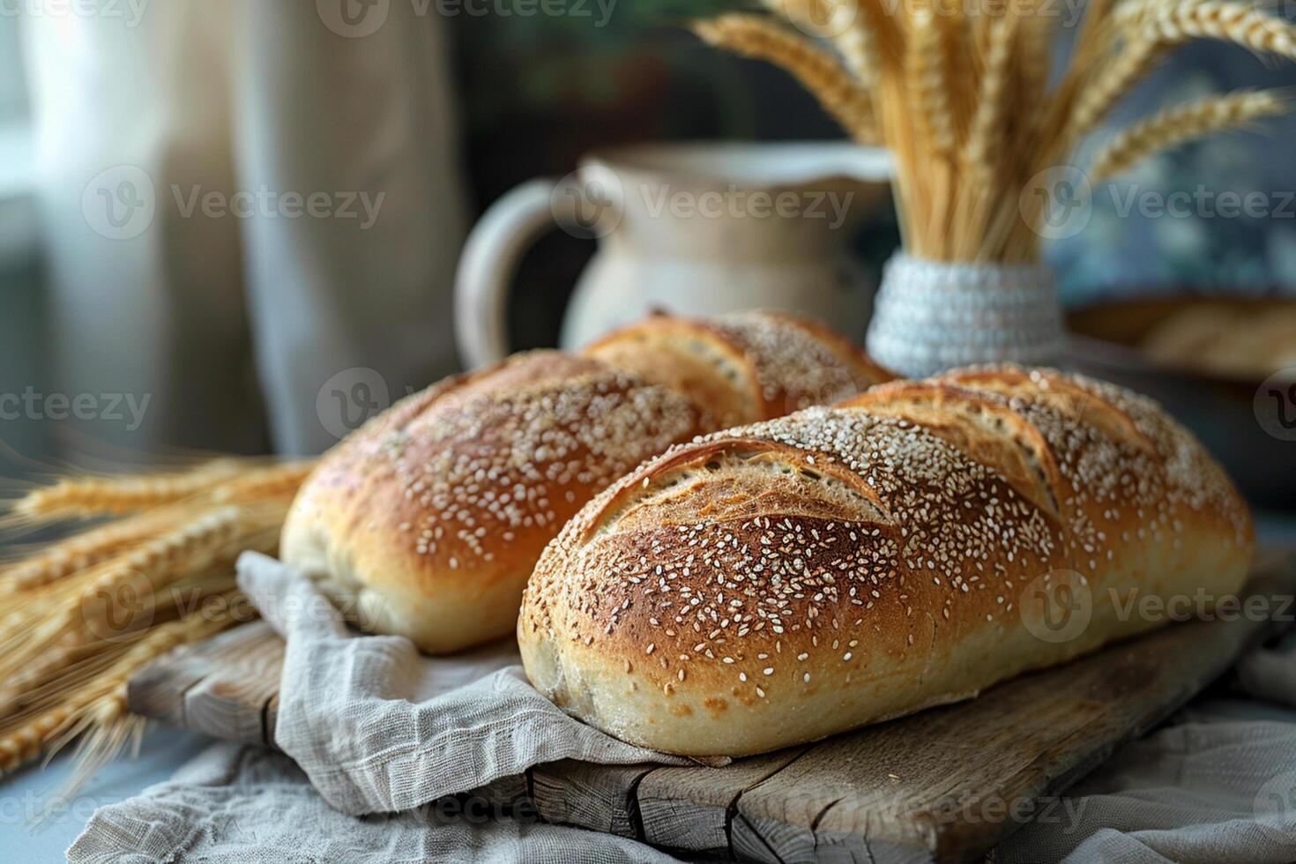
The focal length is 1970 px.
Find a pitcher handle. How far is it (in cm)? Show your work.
Location: (501, 265)
Edge pixels: (460, 359), (538, 179)
Size in the image = sqrt((538 - 460)**2 + (359 - 179)**2) = 196 px
True size ~ 9.2 cm
Depth = focal length * true size / size in the image = 1970 * 9.2 / 196 = 92.5 cm
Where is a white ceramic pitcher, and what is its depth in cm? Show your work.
Location: (684, 236)
Edge pixels: (459, 271), (887, 201)
Size in the image = sqrt((887 - 459)**2 + (271 - 201)**2) = 434 px
True size ~ 20.0 cm
Depth = focal length * true size / size in the image = 1970 * 20.0 / 434 = 90.8 cm
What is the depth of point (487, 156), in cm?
108.5
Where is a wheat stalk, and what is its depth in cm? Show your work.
Location: (122, 493)
Edge pixels: (13, 510), (244, 469)
Size in the image = sqrt((244 - 13)**2 + (510 - 469)**2) = 235 px
True size ~ 9.3 cm
Depth = focal length * true size / size in the image = 1970 * 9.3 / 235 = 78.0 cm
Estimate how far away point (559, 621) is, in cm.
65.1
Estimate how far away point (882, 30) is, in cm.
81.0
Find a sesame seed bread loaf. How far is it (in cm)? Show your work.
Location: (871, 558)
Edge pixels: (518, 642), (1224, 475)
Size in the image = sqrt((1224 - 518)**2 + (642 - 475)**2) = 725 px
True size ~ 24.4 cm
Depth = focal length * true size / size in the image = 1970 * 24.4 / 725 = 66.3 cm
